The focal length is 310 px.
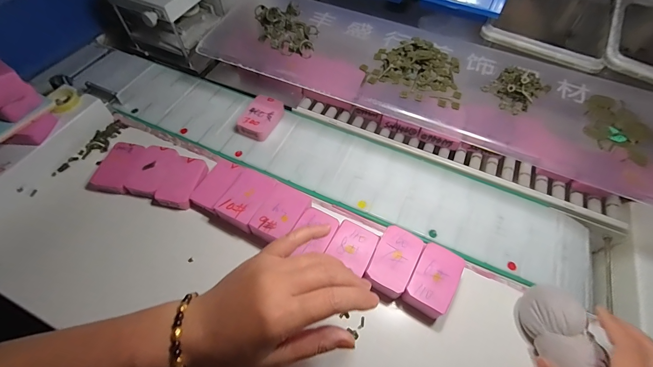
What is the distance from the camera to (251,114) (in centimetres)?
45.8

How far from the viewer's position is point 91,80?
53.0 centimetres

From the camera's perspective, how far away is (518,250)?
37.9 centimetres

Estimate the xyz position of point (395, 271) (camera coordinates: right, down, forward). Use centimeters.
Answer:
(7.6, 9.6, 34.1)

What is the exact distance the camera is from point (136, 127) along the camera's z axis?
479 mm

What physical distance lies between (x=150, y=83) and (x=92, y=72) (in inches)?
5.04

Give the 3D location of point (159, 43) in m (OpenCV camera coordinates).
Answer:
(-0.295, -0.248, 0.549)

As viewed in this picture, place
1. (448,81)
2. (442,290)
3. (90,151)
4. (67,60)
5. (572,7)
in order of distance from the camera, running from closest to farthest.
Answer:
(442,290) < (448,81) < (90,151) < (572,7) < (67,60)

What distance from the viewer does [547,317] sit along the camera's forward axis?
314 mm

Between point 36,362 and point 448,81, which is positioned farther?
point 448,81

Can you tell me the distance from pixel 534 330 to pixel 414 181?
210 mm

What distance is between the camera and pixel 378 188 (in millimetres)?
419

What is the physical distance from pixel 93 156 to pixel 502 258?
571 millimetres

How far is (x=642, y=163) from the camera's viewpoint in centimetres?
33.5

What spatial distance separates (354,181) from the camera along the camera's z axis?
424mm

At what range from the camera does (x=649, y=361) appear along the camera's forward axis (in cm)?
24.5

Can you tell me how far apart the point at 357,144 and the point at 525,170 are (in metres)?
0.250

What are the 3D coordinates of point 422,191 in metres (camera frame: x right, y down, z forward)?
(0.130, 0.011, 0.418)

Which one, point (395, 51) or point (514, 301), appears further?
point (395, 51)

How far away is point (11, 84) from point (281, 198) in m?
0.328

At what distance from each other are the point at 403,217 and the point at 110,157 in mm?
407

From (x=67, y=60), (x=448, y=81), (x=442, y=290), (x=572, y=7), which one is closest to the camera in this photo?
(x=442, y=290)

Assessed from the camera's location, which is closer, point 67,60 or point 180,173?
point 180,173
